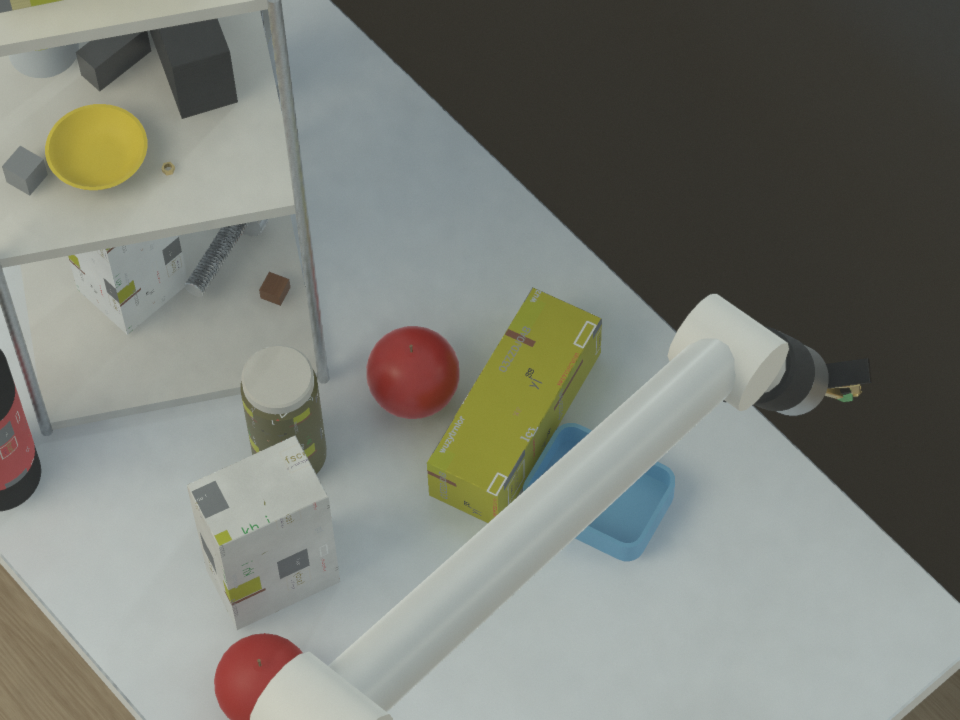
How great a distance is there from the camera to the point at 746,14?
266.6 centimetres

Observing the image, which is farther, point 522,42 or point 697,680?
point 522,42

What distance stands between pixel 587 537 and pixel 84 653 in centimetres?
44.8

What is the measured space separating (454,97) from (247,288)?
76.0 cm

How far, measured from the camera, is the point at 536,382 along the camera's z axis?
2557 mm

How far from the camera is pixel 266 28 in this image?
2.69 meters

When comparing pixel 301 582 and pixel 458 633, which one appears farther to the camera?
pixel 301 582

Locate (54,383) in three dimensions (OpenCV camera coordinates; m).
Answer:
(-0.384, 0.021, 2.623)

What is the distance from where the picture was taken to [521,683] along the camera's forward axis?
249.0 centimetres

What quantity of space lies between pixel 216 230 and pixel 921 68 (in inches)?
26.46

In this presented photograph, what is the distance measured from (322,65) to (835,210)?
0.51 m

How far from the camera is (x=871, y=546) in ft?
8.36

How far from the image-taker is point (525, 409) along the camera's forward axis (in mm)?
2544

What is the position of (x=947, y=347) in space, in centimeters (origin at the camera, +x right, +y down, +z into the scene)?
(44.3, -1.2, 275.4)

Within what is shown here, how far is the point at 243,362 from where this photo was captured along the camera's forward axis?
2631mm

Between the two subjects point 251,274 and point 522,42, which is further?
point 522,42

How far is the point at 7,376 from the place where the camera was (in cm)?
243.0
